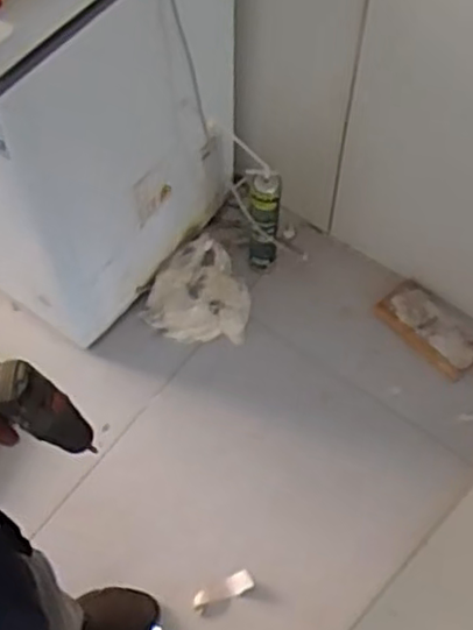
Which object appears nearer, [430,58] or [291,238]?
[430,58]

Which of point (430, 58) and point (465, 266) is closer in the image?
point (430, 58)

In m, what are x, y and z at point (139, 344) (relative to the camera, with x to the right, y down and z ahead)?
(-0.213, 0.063, 1.764)

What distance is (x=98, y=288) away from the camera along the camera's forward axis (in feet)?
5.472

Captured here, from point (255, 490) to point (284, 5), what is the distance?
932 millimetres

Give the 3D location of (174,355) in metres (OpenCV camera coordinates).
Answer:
(-0.135, 0.087, 1.747)

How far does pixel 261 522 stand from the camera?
1.556 metres

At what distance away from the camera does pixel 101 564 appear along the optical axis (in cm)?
151.0

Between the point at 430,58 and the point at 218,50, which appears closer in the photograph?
the point at 430,58

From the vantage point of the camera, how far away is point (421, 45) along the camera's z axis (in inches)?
54.01

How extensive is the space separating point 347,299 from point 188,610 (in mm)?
741

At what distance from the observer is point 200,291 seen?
1.768m

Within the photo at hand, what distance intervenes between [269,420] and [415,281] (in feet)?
1.565

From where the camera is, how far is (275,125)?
1737 mm

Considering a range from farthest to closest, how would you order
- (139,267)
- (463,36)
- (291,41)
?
(139,267), (291,41), (463,36)

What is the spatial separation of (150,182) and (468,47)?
0.635 meters

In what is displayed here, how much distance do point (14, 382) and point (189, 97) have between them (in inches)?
33.41

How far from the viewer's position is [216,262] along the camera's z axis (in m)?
1.799

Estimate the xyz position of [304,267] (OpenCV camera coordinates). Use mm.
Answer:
(159, -112, 1860)

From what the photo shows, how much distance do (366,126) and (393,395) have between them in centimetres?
56.6

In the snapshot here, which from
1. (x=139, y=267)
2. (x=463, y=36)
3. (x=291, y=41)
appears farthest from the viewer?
(x=139, y=267)

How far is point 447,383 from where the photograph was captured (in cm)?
171.9

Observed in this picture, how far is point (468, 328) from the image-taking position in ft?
5.841
